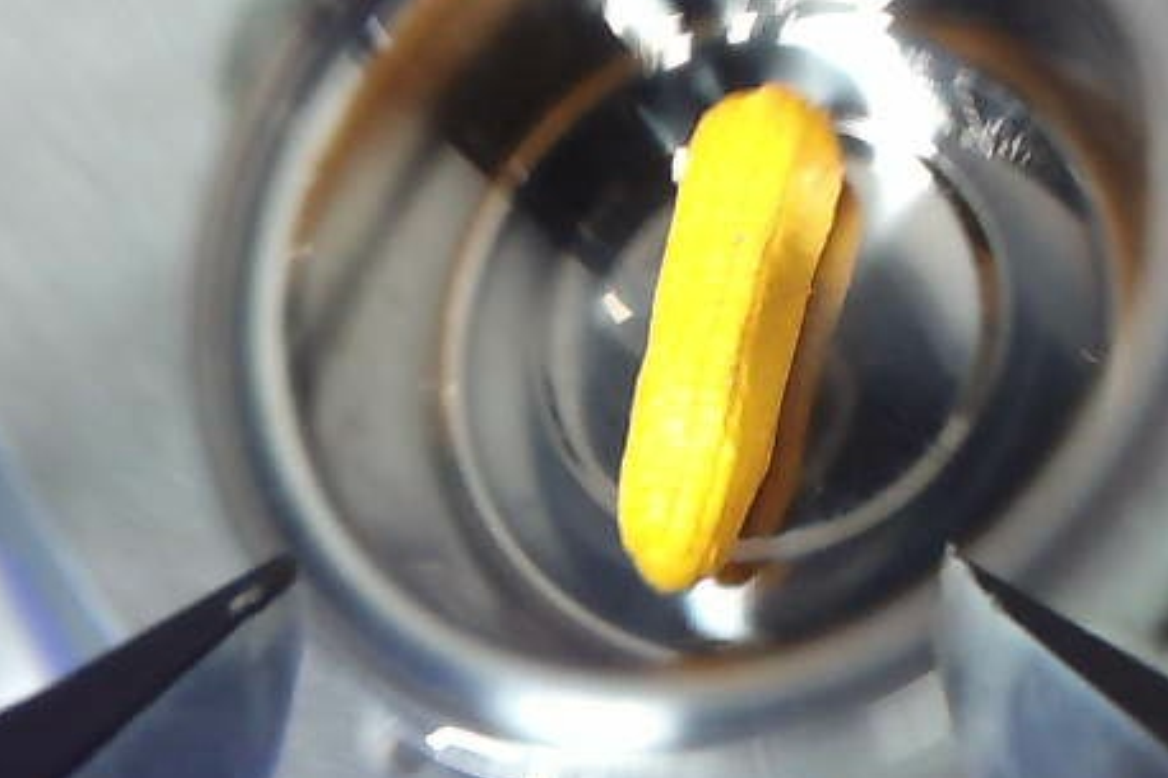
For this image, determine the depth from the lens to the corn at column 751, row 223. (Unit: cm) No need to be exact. 28 centimetres
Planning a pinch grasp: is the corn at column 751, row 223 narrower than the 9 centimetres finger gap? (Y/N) Y
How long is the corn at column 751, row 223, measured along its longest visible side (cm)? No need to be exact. 13 centimetres
